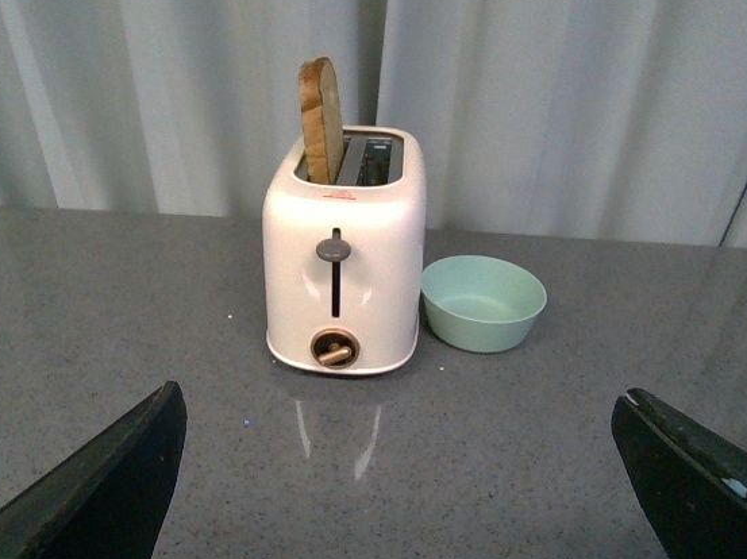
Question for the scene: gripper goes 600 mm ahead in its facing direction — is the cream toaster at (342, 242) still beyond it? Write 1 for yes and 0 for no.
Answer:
0
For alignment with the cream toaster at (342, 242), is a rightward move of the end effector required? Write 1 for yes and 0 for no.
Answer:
0
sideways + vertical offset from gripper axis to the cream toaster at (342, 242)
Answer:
11 mm left, then 87 mm down
